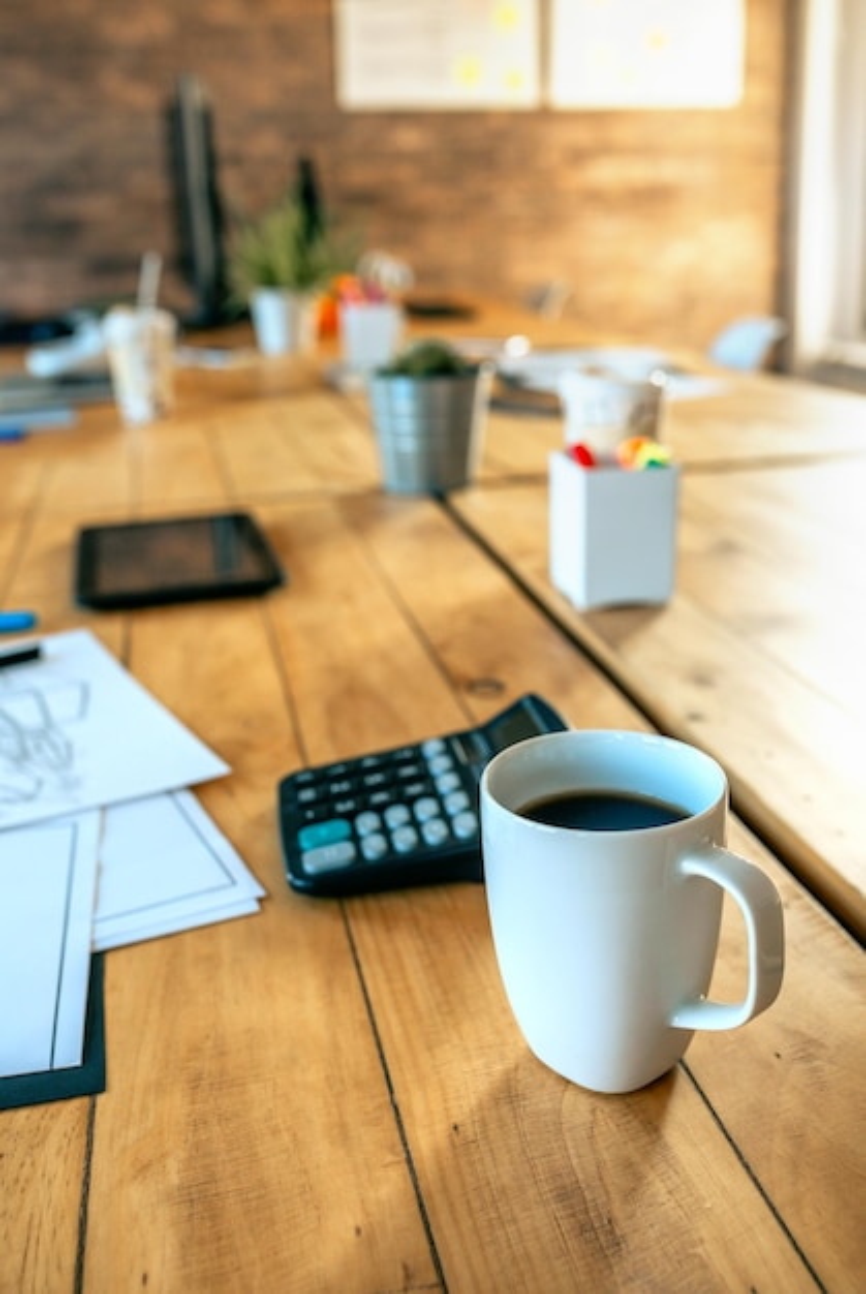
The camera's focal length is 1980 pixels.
What depth does the camera see the black tablet at in m? Just the number. -> 1.4
Need the closer of the white pen holder near <612, 532> and the computer monitor near <197, 203> to the camera. -> white pen holder
What's the camera's distance to pixel <129, 617> in m? Just the number. -> 1.3
Find the real distance, not the image one, between pixel <296, 966> and the white pen holder near <612, 532>. [m] Just the number. -> 0.4
For this image, determine the depth of pixel <590, 982>. [m] Just the number. -> 0.8
What's the depth of pixel <296, 966> in this frame in m? Just the number. -> 0.9
